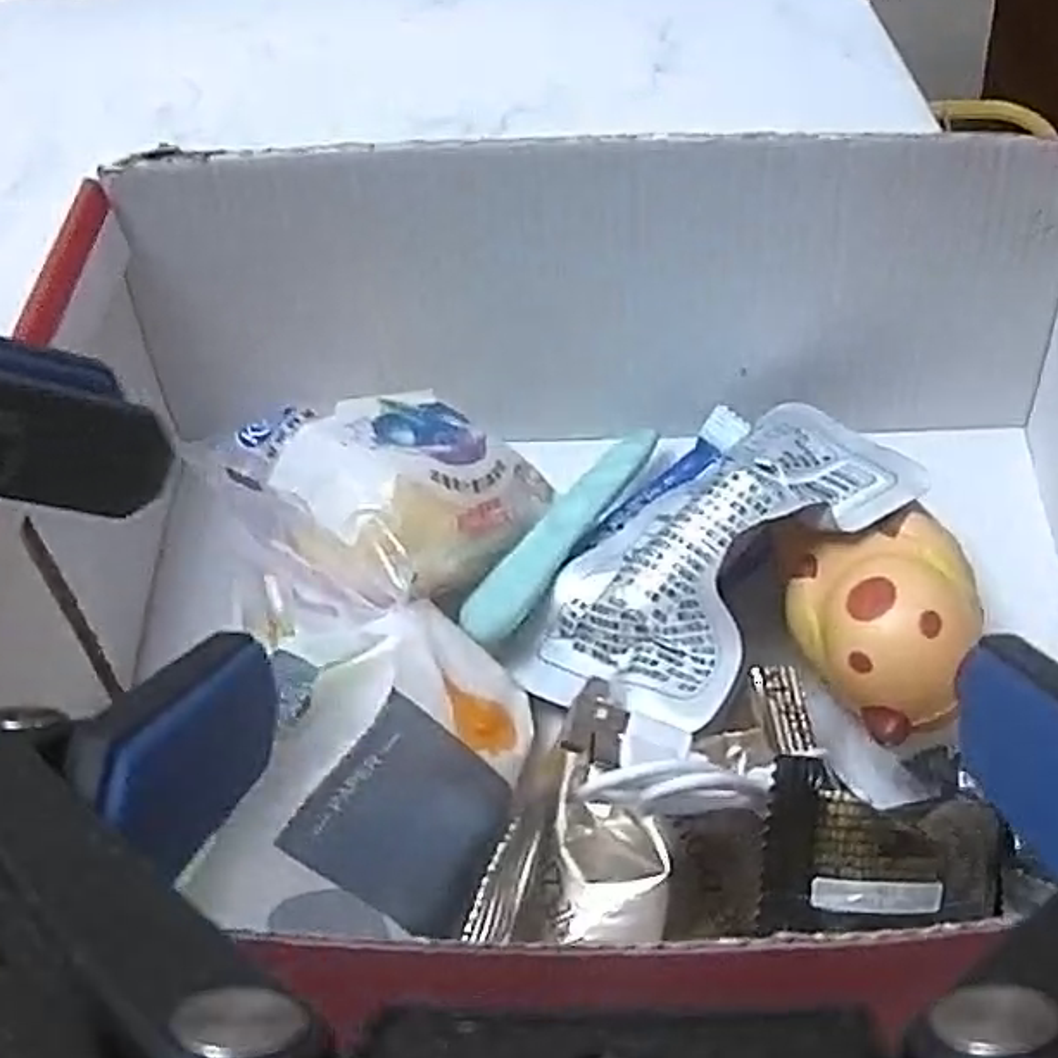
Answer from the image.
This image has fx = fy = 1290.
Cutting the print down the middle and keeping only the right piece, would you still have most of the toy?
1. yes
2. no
1.

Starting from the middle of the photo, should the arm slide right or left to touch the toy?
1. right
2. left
1.

